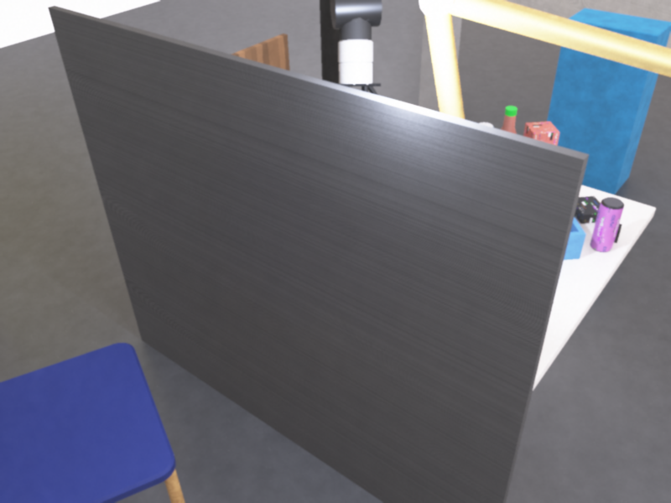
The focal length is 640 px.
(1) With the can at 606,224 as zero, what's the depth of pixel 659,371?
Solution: 0.6 metres
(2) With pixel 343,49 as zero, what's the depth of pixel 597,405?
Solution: 0.7 metres
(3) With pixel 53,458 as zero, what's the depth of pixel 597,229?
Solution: 0.2 metres
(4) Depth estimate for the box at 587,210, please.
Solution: 1.7 metres
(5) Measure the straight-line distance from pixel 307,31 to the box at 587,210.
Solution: 3.8 metres
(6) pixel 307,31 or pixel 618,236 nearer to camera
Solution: pixel 618,236
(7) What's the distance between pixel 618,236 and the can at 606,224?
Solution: 0.1 metres
